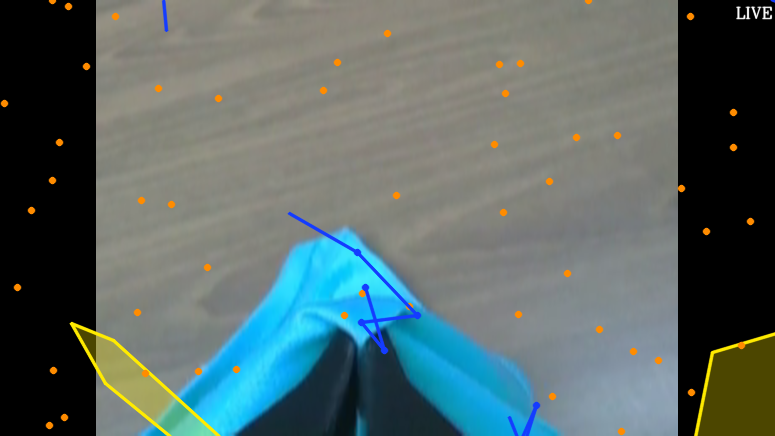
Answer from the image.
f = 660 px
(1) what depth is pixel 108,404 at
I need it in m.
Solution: 0.33 m
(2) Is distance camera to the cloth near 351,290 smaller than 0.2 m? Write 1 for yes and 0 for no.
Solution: 0
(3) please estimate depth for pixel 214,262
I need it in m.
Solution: 0.35 m
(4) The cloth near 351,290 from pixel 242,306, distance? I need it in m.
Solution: 0.06 m
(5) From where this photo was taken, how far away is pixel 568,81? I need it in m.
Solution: 0.36 m
